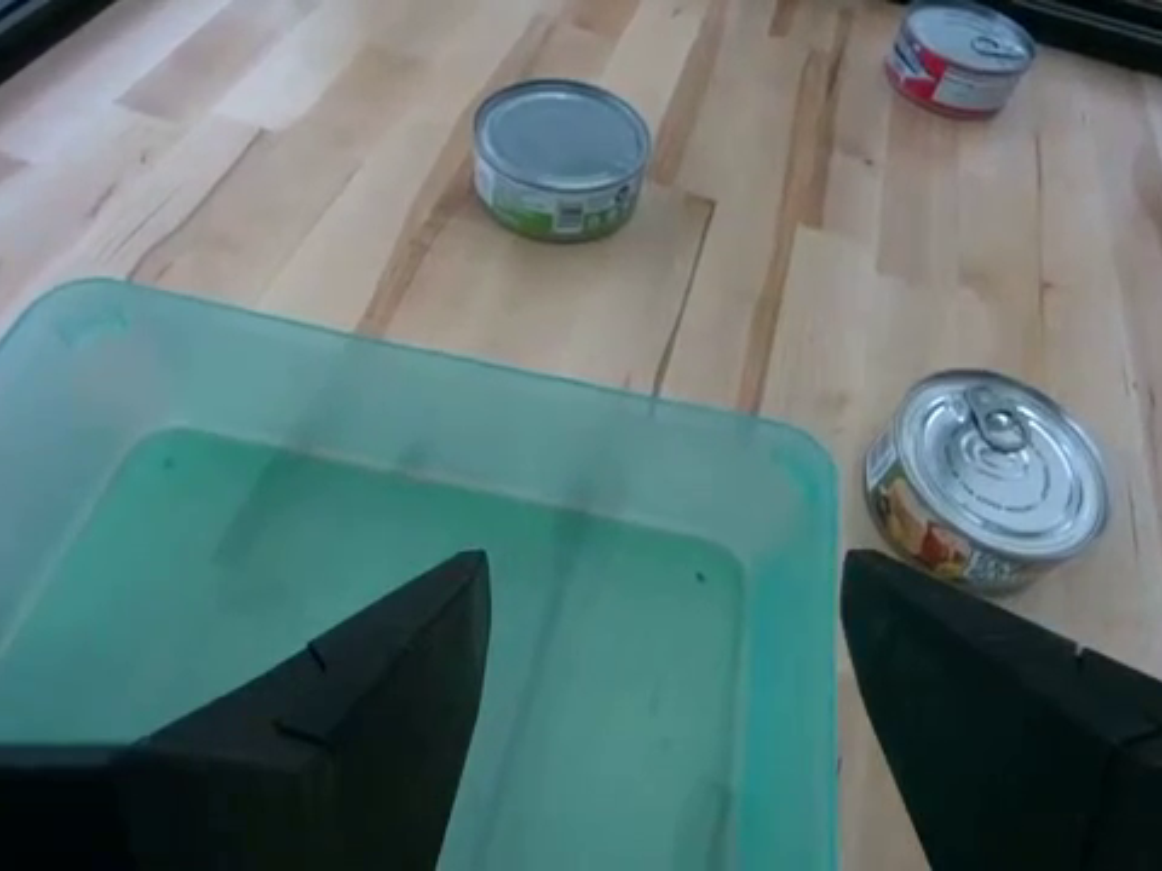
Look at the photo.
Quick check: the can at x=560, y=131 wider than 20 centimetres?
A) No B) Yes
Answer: A) No
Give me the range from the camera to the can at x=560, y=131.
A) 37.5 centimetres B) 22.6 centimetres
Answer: A) 37.5 centimetres
